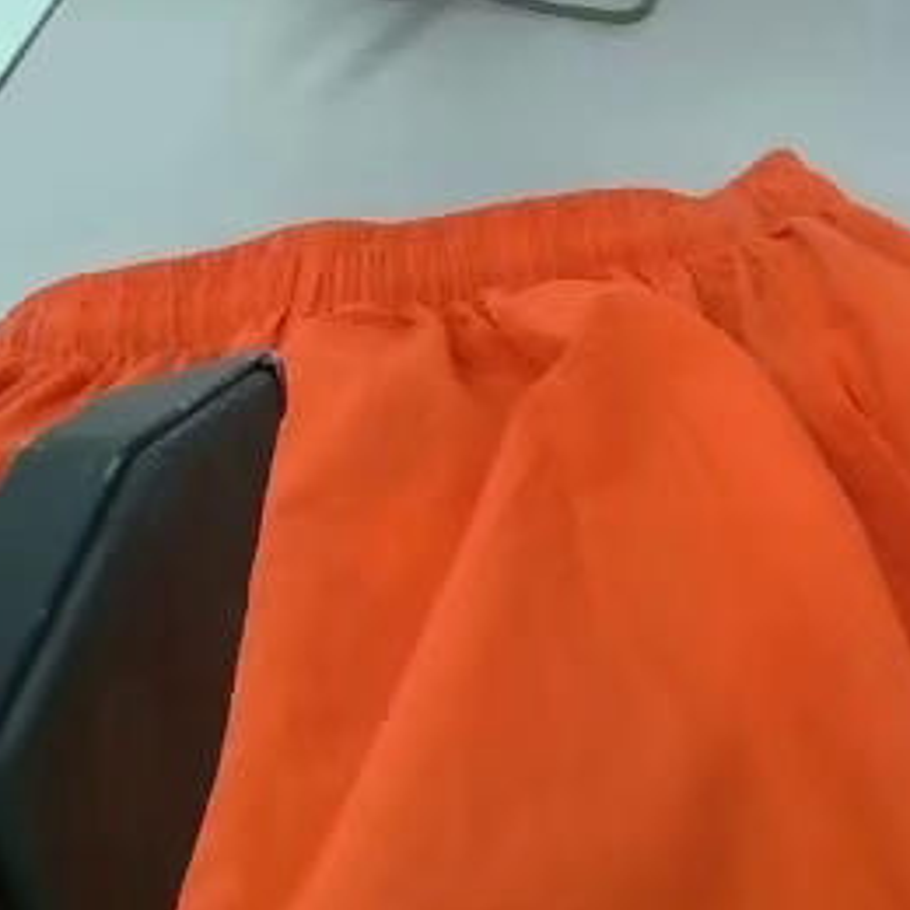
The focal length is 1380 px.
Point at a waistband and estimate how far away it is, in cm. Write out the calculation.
Position in the image: (166, 309)
Opposite edges: (2, 342), (819, 177)
Size in the image = √((819 − 2)² + (342 − 177)²) = 833 px
Physical size ≈ 22.4 cm
Depth = focal length × physical size / size in the image = 1380 × 22.4 / 833 = 37.1 cm
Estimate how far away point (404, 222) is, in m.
0.37
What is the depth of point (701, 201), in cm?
36.3
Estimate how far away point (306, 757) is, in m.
0.25
